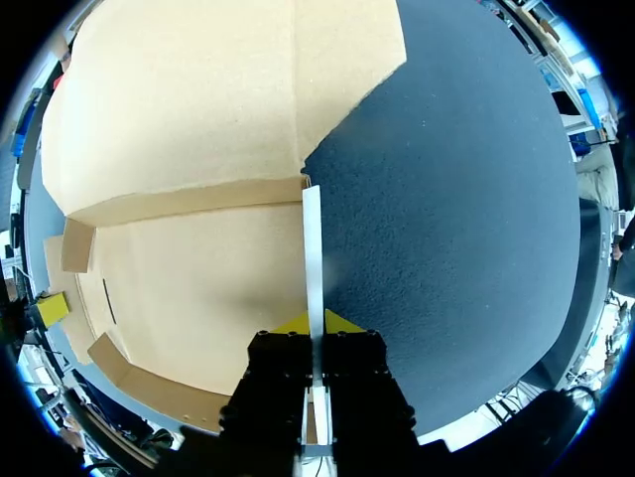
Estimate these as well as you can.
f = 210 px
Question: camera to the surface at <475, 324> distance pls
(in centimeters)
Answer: Close to 11.9 centimeters.

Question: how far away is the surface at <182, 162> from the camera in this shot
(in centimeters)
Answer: The surface at <182, 162> sits about 10.0 centimeters away.

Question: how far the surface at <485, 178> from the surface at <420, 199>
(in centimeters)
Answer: Around 6.5 centimeters.

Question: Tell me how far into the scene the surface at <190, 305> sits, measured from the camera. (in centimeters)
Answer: The surface at <190, 305> sits about 10.5 centimeters away.

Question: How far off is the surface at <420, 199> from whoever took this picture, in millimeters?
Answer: Close to 110 millimeters.

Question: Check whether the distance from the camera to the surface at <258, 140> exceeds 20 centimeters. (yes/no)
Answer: No.

